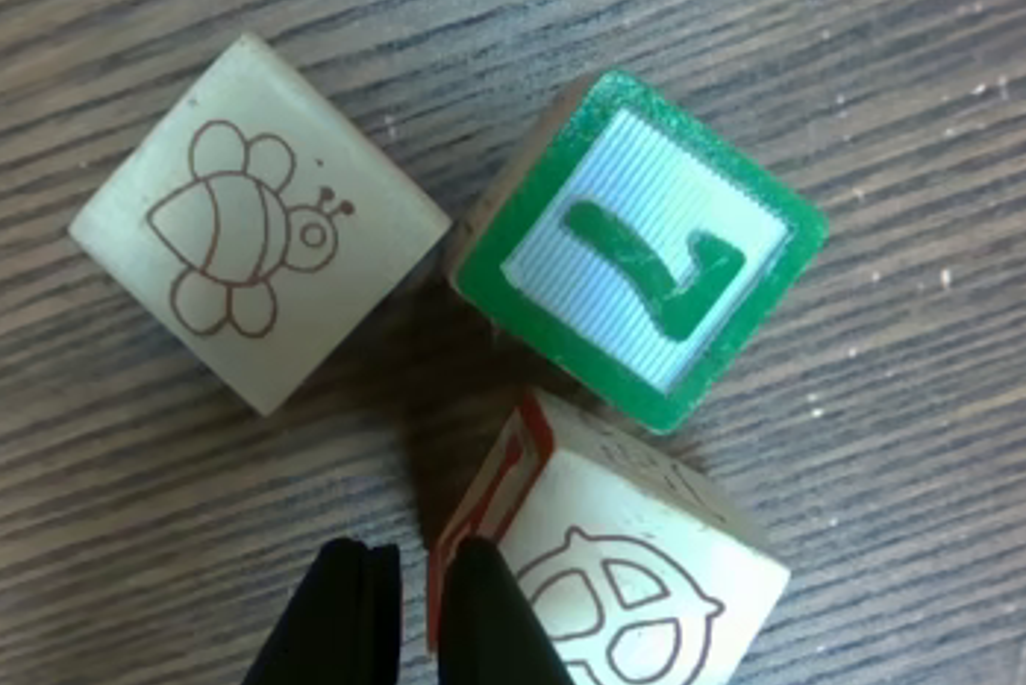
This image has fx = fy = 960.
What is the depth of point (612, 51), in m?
0.129
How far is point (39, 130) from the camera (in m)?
0.132
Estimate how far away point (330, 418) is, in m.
0.135
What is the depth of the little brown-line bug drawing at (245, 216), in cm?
10.6
